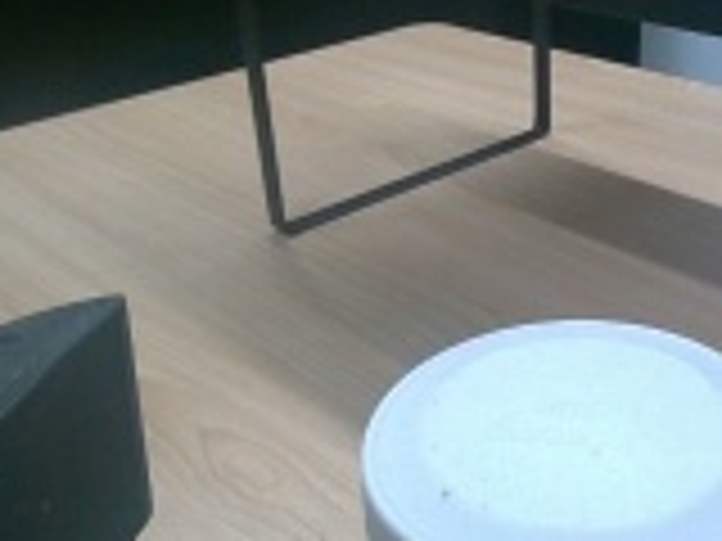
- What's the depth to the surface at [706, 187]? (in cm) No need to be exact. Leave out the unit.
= 58
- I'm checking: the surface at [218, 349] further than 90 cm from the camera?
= no
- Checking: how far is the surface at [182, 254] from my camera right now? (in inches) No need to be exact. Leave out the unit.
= 22
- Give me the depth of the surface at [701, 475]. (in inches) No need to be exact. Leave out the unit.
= 5
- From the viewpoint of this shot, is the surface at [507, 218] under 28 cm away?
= no
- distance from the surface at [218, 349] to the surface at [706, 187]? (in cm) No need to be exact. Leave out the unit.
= 31
